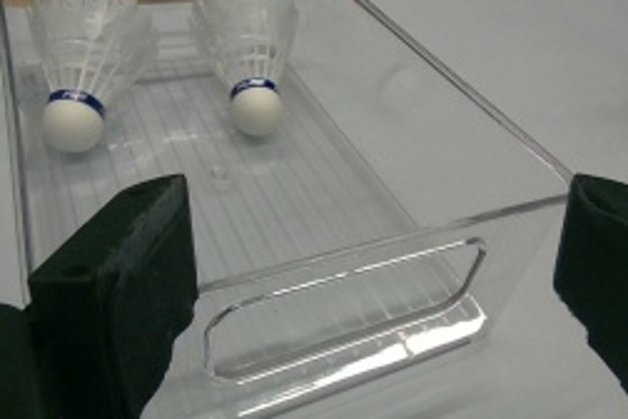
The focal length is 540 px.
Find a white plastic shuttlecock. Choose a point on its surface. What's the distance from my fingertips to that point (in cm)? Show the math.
Where the fingertips would meet: pixel (387, 241), depth ≈ 11.2 cm
White plastic shuttlecock: pixel (95, 36), depth ≈ 25.7 cm
Ahead = object depth - fingertip depth = 25.7 - 11.2 = 14.5 cm
Right of the fingertips ≈ -12.6 cm
Down from the fingertips ≈ -9.6 cm
Distance = √(ahead² + right² + down²) = √(14.5² + (-12.6)² + (-9.6)²) = 21.5 cm
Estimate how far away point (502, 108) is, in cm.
36.3
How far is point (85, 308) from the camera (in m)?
0.069
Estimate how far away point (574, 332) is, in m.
0.227
